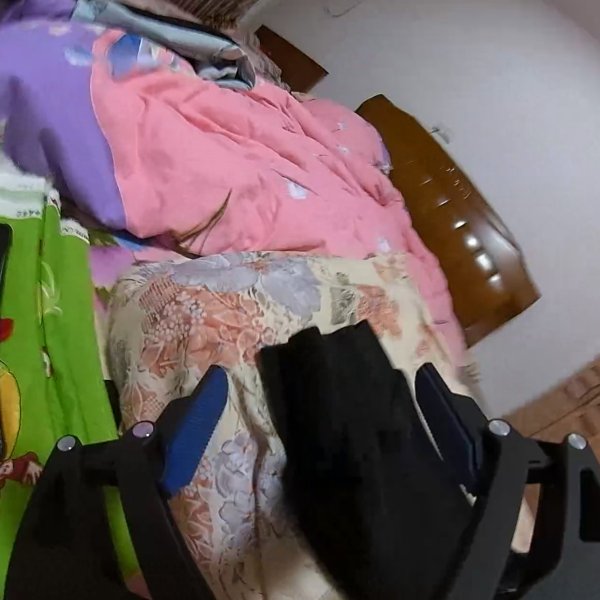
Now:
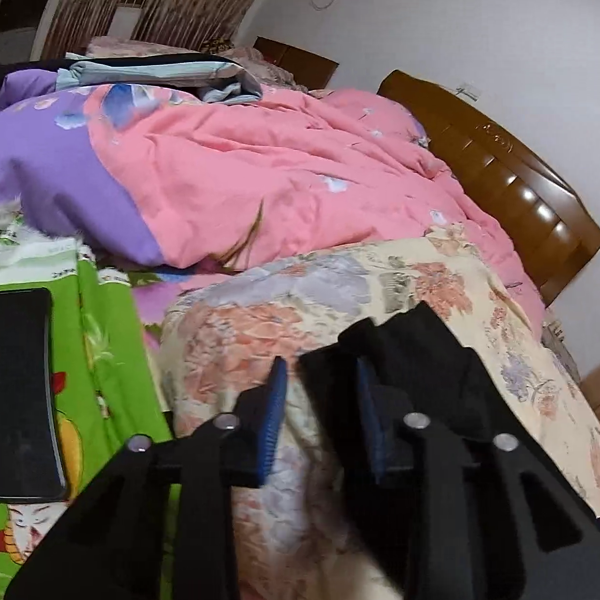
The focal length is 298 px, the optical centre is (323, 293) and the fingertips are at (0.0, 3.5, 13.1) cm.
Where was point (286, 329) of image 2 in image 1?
[250, 321]
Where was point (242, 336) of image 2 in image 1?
[210, 319]
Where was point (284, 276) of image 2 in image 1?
[249, 270]
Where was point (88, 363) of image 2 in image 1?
[38, 315]
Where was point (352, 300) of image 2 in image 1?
[305, 305]
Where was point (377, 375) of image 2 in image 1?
[322, 379]
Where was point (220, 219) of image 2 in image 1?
[187, 197]
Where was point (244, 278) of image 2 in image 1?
[207, 263]
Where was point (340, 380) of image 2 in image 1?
[286, 378]
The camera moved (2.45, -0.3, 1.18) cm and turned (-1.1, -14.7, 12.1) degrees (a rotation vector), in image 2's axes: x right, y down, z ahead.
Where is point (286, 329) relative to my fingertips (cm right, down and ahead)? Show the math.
In image 1: (250, 321)
Lens distortion: small
Without the rotation = (250, 321) rotated by (1.1, 14.7, -12.1) degrees = (334, 321)
Shift in x = 334 − 286 = 48 px
Pixels from centre = 334 − 323 = 11 px
Depth = (focal length × move right − pixels from centre × move ahead) ÷ shift = (298 × 2.45 − 11 × 1.18) ÷ 48 = (730.1 − 12.98) ÷ 48 = 717.12 ÷ 48 = 14.9 cm
Right of the camera = (x − centre x) × depth ÷ focal length = (286 − 323) × 14.9 ÷ 298 = -1.9 cm
Down from the camera = (y − centre y) × depth ÷ focal length = (329 − 293) × 14.9 ÷ 298 = 1.8 cm
Offset = (right, down, depth) − fingertips = (-1.9, 1.8, 14.9) − (0.0, 3.5, 13.1) = (-1.9, -1.7, 1.8) cm
Between the fingers? no
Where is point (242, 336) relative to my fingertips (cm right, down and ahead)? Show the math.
In image 1: (210, 319)
Lens distortion: small
Without the rotation = (210, 319) rotated by (1.1, 14.7, -12.1) degrees = (298, 326)
Shift in x = 298 − 242 = 56 px
Pixels from centre = 298 − 323 = -25 px
Depth = (focal length × move right − pixels from centre × move ahead) ÷ shift = (298 × 2.45 − (-25) × 1.18) ÷ 56 = (730.1 − (-29.5)) ÷ 56 = 759.6 ÷ 56 = 13.6 cm
Right of the camera = (x − centre x) × depth ÷ focal length = (242 − 323) × 13.6 ÷ 298 = -3.7 cm
Down from the camera = (y − centre y) × depth ÷ focal length = (336 − 293) × 13.6 ÷ 298 = 2.0 cm
Offset = (right, down, depth) − fingertips = (-3.7, 2.0, 13.6) − (0.0, 3.5, 13.1) = (-3.7, -1.5, 0.5) cm
Between the fingers? maybe
